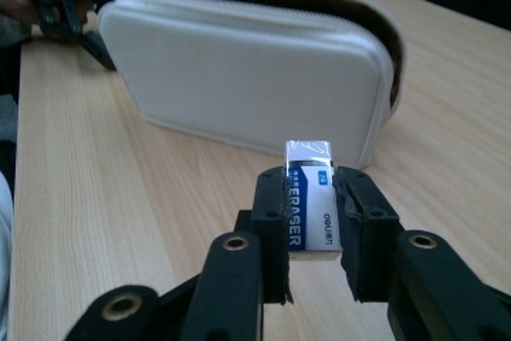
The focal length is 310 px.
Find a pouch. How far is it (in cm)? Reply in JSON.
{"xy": [254, 74], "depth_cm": 19.6}
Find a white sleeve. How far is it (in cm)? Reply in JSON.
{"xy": [2, 273], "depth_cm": 20.4}
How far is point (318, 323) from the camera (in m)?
0.160
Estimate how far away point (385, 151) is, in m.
0.255
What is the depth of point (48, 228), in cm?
19.9
